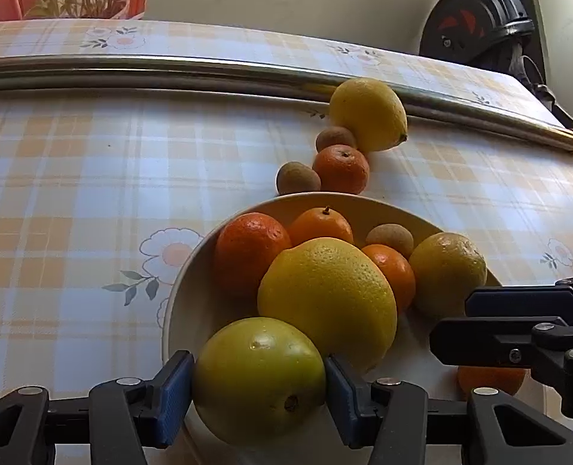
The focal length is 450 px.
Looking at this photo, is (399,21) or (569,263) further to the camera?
(399,21)

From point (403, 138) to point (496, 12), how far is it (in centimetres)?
109.2

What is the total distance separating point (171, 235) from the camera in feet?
0.800

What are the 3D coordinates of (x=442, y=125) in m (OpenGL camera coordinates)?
(0.157, 0.108, -0.423)

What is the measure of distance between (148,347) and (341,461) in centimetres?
10.1

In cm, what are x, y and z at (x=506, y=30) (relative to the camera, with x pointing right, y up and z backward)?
(61.5, 56.3, -104.4)

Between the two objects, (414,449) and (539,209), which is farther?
(539,209)

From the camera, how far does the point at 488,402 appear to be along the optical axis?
0.283 ft

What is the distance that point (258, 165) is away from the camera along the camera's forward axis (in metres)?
0.306

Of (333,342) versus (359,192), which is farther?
(359,192)

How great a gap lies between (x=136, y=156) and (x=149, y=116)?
0.049m

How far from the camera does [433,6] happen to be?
1484 millimetres

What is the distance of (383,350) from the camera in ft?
0.591

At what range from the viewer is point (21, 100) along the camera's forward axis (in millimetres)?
295

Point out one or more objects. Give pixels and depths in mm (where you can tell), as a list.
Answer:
- green round fruit (259,378): 125 mm
- cream bowl (176,305): 183 mm
- large yellow citrus (328,299): 170 mm
- exercise bike (493,18): 1103 mm
- small mandarin (493,381)
- long metal pole (86,69): 307 mm

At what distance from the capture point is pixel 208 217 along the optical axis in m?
0.261

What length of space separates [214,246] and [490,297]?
0.131 meters

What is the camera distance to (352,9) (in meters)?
1.440
